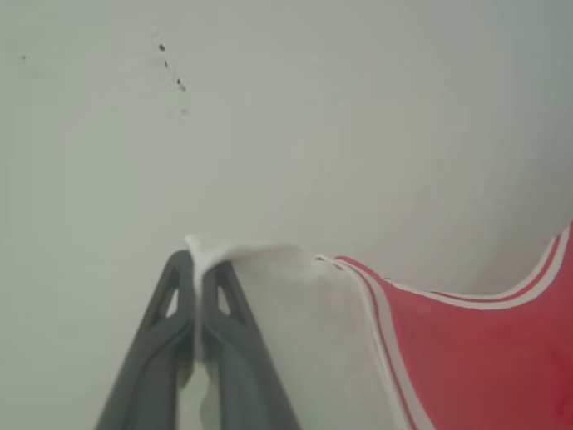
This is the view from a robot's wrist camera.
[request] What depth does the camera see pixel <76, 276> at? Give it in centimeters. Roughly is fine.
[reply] 26
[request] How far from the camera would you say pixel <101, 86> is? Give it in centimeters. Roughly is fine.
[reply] 26
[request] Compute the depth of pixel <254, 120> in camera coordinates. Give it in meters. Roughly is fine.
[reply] 0.29
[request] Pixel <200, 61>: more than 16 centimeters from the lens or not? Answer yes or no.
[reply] Yes
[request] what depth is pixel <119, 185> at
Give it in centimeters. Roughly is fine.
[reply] 27
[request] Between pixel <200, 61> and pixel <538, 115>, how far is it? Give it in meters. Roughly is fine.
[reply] 0.32
